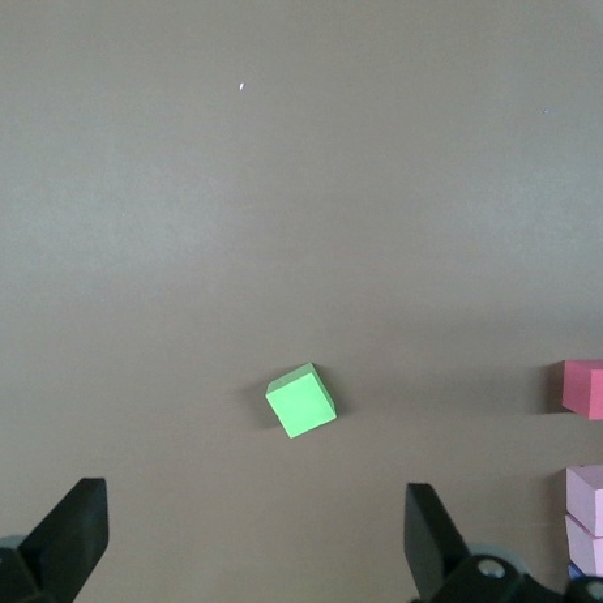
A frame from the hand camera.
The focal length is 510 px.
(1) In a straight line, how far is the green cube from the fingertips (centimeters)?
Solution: approximately 41.3 cm
